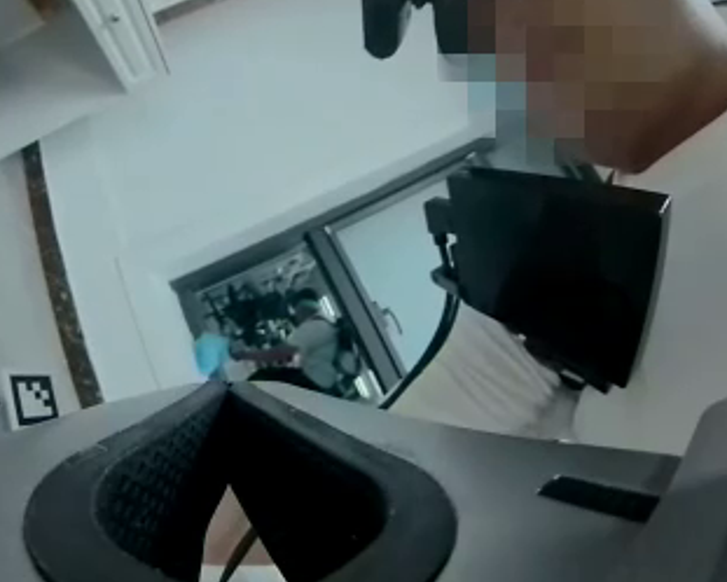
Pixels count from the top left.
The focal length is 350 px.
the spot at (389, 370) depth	1.47m
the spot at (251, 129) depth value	1.17m
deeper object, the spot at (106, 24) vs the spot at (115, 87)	The spot at (115, 87)
